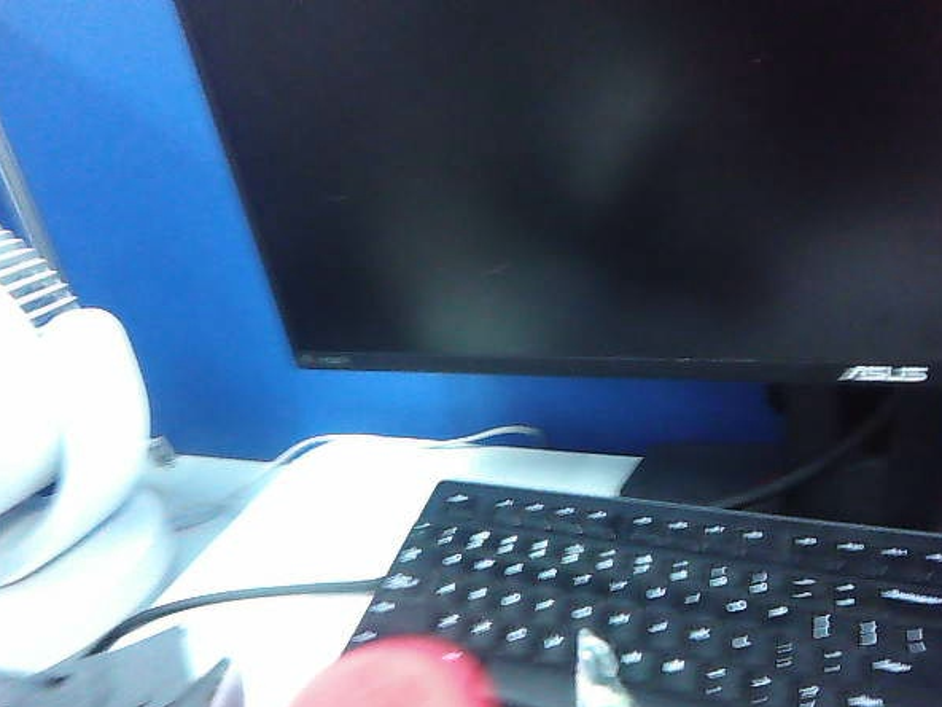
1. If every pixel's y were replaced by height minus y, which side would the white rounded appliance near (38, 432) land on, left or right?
Left.
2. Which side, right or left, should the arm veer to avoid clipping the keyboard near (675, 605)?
Left.
